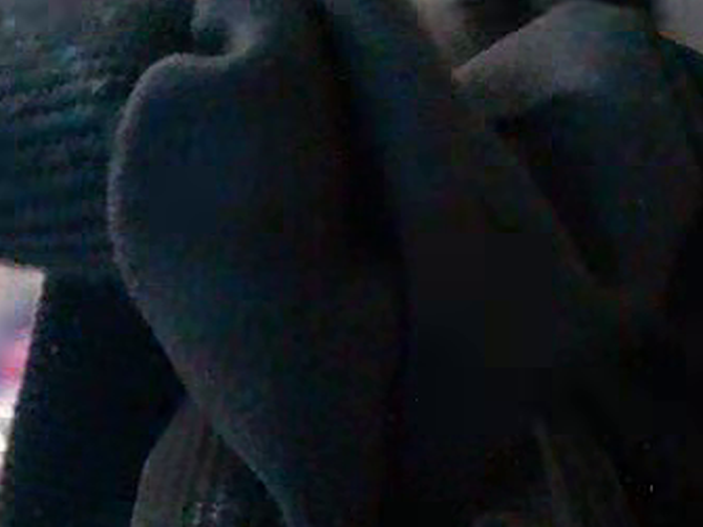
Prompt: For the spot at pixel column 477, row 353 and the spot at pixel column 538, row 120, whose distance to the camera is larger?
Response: the spot at pixel column 538, row 120

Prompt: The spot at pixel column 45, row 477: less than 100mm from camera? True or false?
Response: true

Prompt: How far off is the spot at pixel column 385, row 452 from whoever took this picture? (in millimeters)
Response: 58mm

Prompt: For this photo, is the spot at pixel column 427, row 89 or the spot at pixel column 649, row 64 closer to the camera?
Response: the spot at pixel column 427, row 89

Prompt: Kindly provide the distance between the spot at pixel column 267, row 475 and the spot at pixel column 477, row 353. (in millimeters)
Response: 17mm

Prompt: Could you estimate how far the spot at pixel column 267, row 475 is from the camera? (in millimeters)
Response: 56mm

